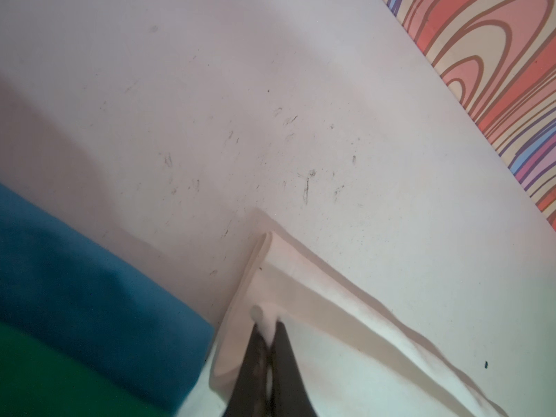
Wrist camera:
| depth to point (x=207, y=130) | 130 mm. |
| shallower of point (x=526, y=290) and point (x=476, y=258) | Point (x=476, y=258). |
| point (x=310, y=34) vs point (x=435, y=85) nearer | Point (x=310, y=34). |
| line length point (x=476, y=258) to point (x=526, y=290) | 119 mm. |
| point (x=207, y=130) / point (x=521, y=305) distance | 392 mm. |
